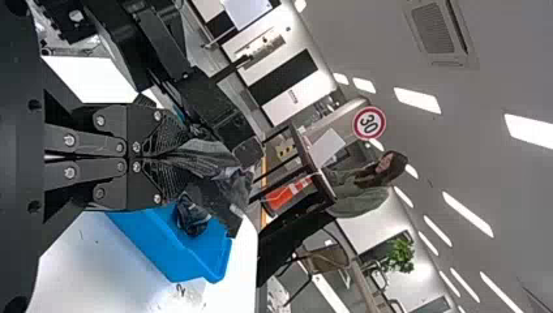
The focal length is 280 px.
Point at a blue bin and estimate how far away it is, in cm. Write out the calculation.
Pixel: (187, 257)
Opposite edges: (115, 223), (227, 262)
Size in pixels = √((227 - 115)² + (262 - 223)²) = 119 px
Actual size ≈ 18.6 cm
Depth = focal length · actual size / size in pixels = 280 · 18.6 / 119 = 43.8 cm
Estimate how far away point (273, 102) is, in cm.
694.7
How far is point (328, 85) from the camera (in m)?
7.18
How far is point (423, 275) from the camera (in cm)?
735.1
